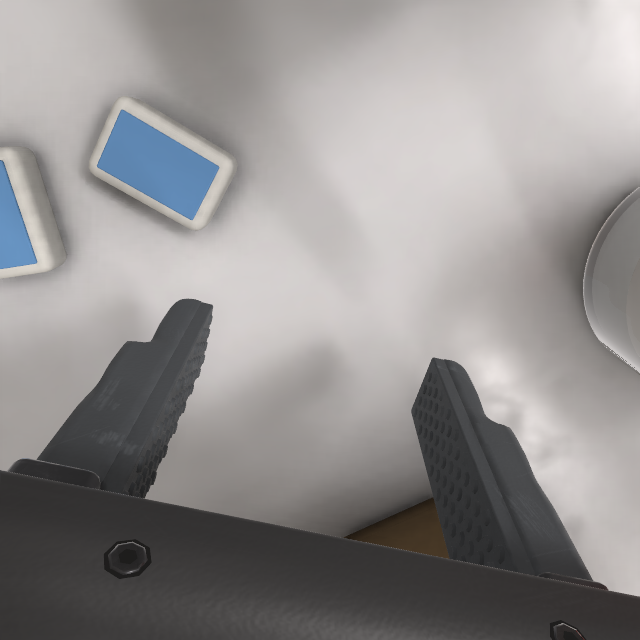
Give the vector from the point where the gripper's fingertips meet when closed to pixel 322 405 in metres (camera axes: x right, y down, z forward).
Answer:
(0.002, 0.024, 0.062)

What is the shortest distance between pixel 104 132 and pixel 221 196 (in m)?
0.04

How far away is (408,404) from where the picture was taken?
21.4cm

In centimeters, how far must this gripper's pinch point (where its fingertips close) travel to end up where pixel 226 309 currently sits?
6.1

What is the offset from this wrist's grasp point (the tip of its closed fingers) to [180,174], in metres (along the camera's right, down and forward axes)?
(-0.044, -0.058, 0.015)

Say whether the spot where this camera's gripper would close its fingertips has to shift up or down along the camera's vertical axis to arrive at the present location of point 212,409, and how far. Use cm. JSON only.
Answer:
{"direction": "down", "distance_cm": 2.5}

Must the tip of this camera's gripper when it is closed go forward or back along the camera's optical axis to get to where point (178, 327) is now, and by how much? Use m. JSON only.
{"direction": "back", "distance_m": 0.026}

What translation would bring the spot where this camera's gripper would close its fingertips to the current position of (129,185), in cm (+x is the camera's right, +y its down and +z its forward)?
(-6.1, -5.5, 1.6)

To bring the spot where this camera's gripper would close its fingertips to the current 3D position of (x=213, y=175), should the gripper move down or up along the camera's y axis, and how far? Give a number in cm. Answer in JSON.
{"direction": "up", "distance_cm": 5.8}

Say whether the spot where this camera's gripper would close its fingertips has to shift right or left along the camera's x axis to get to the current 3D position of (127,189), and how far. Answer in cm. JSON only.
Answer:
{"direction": "left", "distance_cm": 6.2}

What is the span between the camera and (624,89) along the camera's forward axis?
176 millimetres

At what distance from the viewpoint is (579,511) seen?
0.765 feet

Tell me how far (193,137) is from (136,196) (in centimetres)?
2.7

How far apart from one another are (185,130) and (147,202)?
0.03 meters

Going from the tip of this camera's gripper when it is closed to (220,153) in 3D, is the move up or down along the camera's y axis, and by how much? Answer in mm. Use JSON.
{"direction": "up", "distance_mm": 65}

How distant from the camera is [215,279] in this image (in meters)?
0.20

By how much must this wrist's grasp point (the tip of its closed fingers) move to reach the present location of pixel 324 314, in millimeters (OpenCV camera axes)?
(3, -14, 49)

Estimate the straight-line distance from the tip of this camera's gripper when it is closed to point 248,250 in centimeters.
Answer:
6.1

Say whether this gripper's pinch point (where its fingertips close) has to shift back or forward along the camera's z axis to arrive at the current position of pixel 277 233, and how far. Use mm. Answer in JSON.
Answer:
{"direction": "forward", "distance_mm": 38}

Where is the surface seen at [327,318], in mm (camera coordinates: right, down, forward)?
(3, -1, 202)
